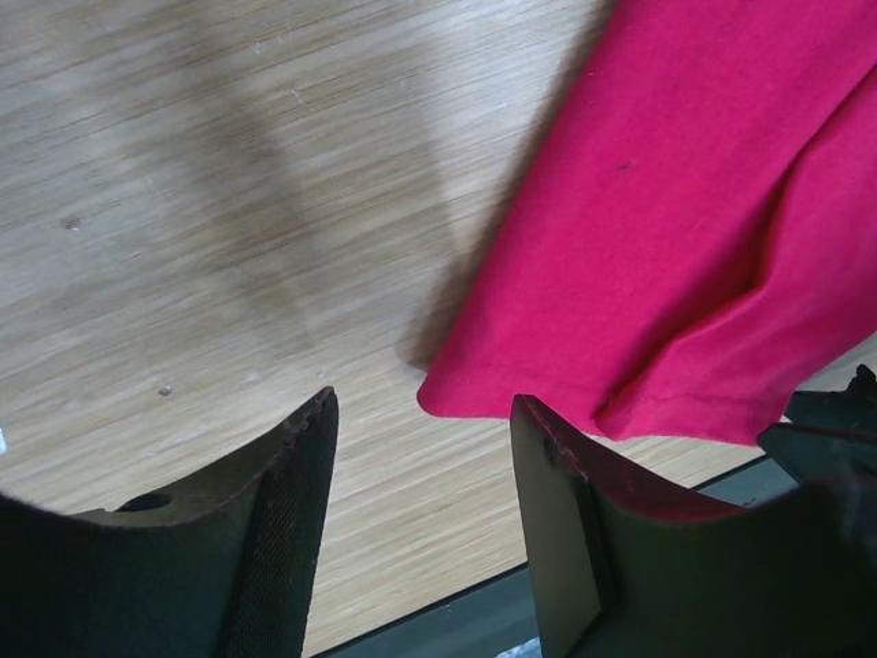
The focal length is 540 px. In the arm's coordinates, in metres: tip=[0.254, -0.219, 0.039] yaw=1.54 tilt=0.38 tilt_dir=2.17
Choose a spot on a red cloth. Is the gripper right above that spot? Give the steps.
Red cloth: pixel (680, 266)
Spot straight below the gripper: (400, 336)
Gap right in the image ≈ 0.098 m
Gap up in the image ≈ 0.012 m
Image right, in the arm's axes = (cos(yaw), sin(yaw)) = (cos(1.54), sin(1.54)) = (0.031, 1.000)
Image up, in the arm's axes = (-sin(yaw), cos(yaw)) = (-1.000, 0.031)
Move = gap right × image right + gap up × image up = 0.098 × (0.031, 1.000) + 0.012 × (-1.000, 0.031) = (-0.009, 0.098) m
New position = tip + move = (0.254, -0.219) + (-0.009, 0.098) = (0.245, -0.121) m
Distance to move = √((-0.009)² + 0.098²) = 0.098 m
Lined up (within 0.02 m)? 0.098 ≥ 0.02, so no
